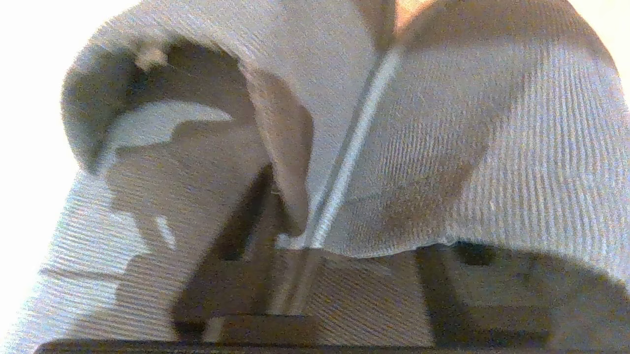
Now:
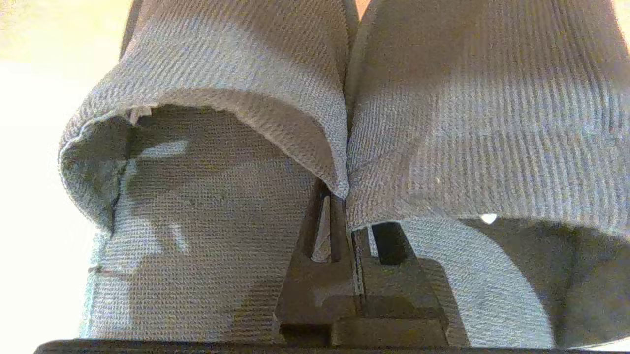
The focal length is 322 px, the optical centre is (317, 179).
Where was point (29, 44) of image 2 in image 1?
out of view
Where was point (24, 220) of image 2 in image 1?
out of view
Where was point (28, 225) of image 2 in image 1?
out of view
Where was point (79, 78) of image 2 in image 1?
out of view
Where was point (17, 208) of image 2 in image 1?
out of view
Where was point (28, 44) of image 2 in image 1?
out of view
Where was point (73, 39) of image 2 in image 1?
out of view
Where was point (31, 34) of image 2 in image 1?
out of view
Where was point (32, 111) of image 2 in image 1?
out of view
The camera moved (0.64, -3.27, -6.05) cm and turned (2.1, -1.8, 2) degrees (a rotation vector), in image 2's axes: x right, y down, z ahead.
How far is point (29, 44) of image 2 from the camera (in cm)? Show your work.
In image 1: out of view, so can't triangulate
Depth ≈ 20.4 cm
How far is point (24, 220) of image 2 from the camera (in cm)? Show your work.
In image 1: out of view, so can't triangulate
Depth ≈ 18.4 cm
